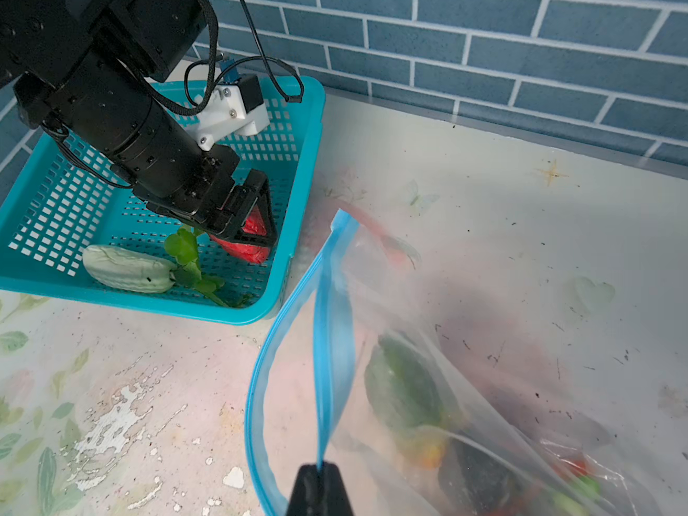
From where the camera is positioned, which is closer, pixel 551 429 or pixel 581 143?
pixel 551 429

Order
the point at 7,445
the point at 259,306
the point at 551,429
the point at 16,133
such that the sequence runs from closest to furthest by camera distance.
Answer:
the point at 259,306
the point at 551,429
the point at 7,445
the point at 16,133

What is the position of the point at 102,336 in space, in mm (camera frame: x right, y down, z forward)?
(-298, 91, 408)

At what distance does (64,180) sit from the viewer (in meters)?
0.43

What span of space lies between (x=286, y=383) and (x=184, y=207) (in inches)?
7.54

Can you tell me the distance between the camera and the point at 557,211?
1.342 feet

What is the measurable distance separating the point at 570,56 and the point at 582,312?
0.791 feet

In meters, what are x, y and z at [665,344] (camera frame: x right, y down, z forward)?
(0.285, 0.073, 0.338)

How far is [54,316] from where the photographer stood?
43.1 cm

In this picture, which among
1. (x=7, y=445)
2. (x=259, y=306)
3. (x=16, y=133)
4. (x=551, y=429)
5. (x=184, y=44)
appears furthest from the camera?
(x=16, y=133)

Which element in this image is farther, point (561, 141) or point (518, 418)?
point (561, 141)

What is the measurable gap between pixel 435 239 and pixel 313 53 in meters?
0.32

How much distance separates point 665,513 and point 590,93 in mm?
371

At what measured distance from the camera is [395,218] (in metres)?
0.43

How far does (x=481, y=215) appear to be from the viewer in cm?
41.8

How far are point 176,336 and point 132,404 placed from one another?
0.268 ft

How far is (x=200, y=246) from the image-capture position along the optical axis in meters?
0.44

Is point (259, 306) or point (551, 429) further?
point (551, 429)

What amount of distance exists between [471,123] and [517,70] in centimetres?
7.0

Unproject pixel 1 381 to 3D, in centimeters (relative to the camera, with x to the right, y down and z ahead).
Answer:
(-42.9, 14.4, 39.8)

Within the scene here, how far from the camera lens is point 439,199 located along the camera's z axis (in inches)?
17.07

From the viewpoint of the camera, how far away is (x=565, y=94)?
424mm

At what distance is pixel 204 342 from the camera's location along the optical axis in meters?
0.39
